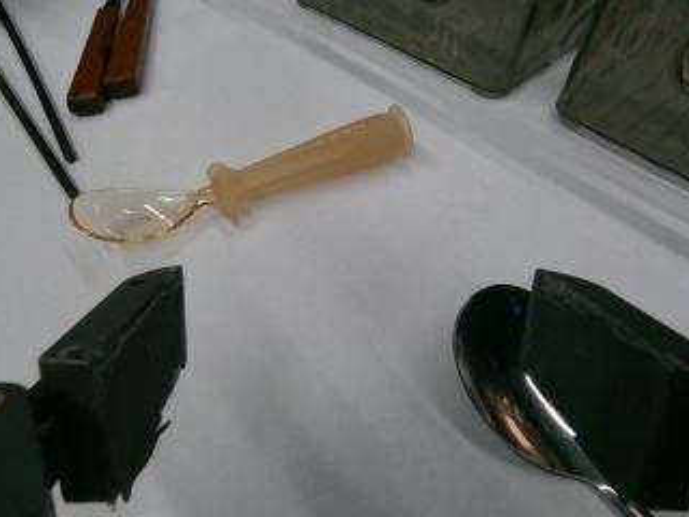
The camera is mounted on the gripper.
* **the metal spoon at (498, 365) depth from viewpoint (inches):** 4.7
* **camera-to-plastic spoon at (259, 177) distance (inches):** 6.9
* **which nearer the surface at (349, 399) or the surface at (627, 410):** surface at (627, 410)
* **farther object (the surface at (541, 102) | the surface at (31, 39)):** surface at (31, 39)
